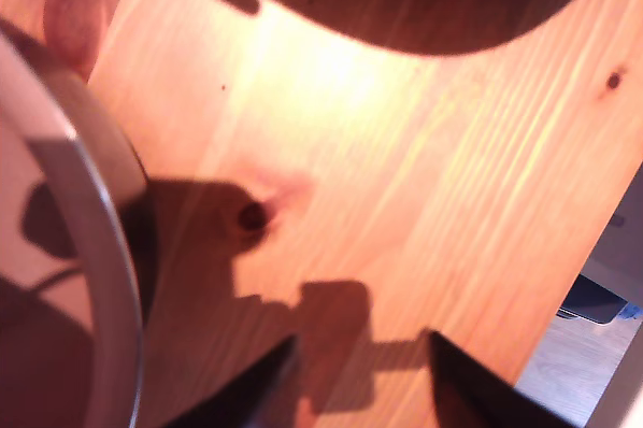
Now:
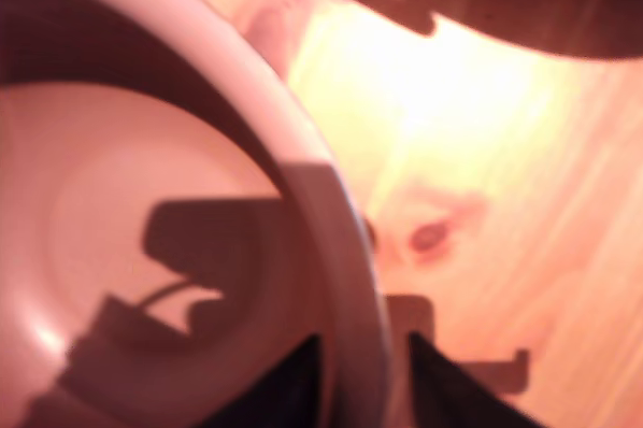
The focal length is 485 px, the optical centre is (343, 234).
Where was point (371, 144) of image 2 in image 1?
[196, 119]
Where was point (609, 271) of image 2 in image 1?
[422, 250]
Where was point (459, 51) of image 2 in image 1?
[284, 32]
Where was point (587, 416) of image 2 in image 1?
[404, 382]
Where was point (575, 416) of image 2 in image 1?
[393, 383]
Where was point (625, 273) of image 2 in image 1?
[436, 252]
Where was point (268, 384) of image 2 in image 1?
on the gripper
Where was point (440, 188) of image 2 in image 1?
[267, 167]
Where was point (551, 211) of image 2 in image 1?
[371, 193]
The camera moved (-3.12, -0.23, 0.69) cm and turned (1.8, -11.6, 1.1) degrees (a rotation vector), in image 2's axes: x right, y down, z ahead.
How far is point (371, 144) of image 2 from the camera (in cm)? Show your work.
Match in image 1: (196, 119)
Lens distortion: small
Corrected for the turn = (196, 119) rotated by (-1.8, 11.6, -1.1) degrees = (297, 141)
Disparity in x = 297 - 371 = -74 px
Pixels from centre = 297 - 343 = -46 px
Depth = (focal length * move right - pixels from centre * move ahead) / disparity = (485 * (-3.12) - (-46) * 0.69) / (-74) = (-1513.2 - (-31.74)) / (-74) = -1481.46 / (-74) = 20.0 cm
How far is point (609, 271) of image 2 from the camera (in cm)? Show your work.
Match in image 1: (422, 250)
Lens distortion: small
Corrected for the turn = (422, 250) rotated by (-1.8, 11.6, -1.1) degrees = (528, 264)
Disparity in x = 528 - 609 = -81 px
Pixels from centre = 528 - 343 = 185 px
Depth = (focal length * move right - pixels from centre * move ahead) / disparity = (485 * (-3.12) - 185 * 0.69) / (-81) = (-1513.2 - 127.65) / (-81) = -1640.85 / (-81) = 20.3 cm
